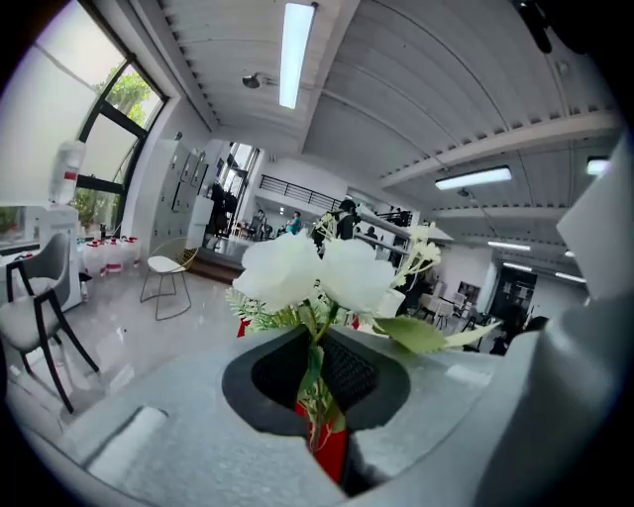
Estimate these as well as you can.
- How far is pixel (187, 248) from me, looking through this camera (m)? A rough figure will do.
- around 2.2 metres
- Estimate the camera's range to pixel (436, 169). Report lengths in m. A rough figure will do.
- around 1.8 metres
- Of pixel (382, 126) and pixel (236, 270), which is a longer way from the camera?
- pixel (236, 270)
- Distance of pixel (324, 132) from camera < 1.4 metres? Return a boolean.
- false
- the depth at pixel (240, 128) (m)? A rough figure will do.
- around 2.4 metres
